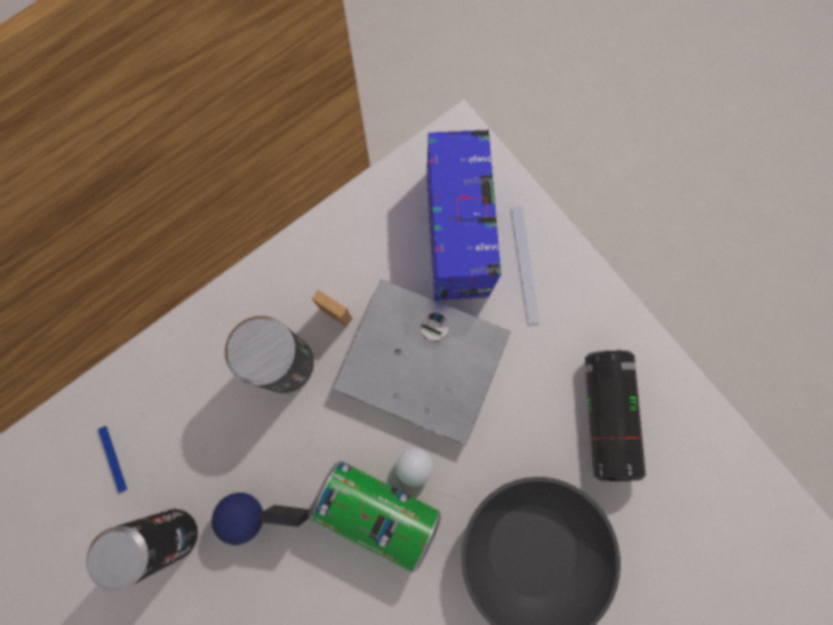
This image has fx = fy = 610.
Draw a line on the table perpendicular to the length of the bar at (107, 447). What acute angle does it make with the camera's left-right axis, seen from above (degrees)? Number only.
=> 24
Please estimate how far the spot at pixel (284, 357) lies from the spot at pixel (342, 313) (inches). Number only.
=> 4
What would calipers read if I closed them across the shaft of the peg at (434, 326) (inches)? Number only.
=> 1
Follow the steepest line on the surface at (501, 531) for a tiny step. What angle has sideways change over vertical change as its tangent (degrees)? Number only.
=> 89
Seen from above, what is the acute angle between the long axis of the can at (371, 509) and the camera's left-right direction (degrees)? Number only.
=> 26
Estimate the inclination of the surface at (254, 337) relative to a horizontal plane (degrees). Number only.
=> 0
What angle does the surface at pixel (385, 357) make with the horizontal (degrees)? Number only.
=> 0
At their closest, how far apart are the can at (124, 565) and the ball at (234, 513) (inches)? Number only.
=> 1
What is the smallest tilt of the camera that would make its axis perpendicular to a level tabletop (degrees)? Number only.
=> 11
